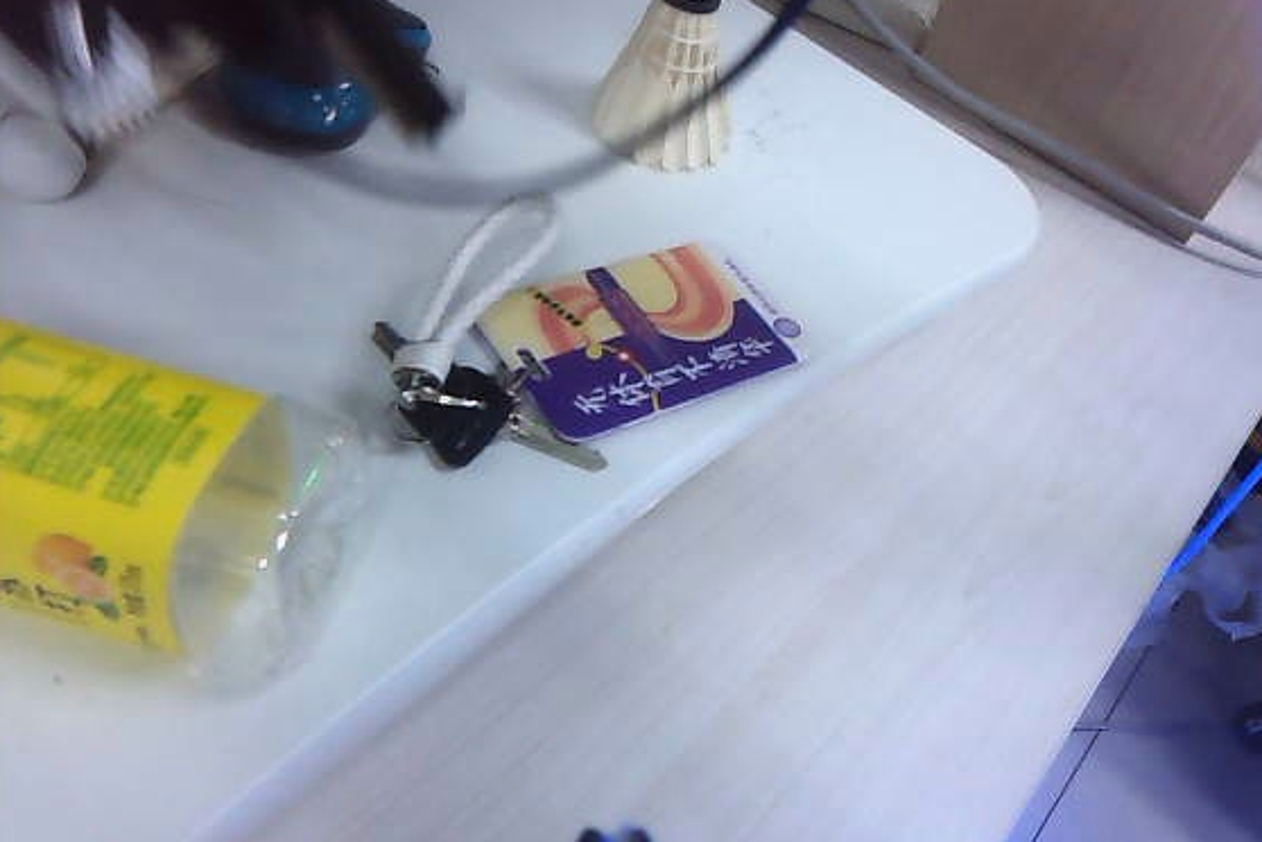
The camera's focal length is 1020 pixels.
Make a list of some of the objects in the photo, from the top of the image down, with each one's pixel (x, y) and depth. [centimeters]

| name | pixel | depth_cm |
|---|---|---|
| purple and yellow card | [632, 340] | 35.4 |
| key | [460, 415] | 29.9 |

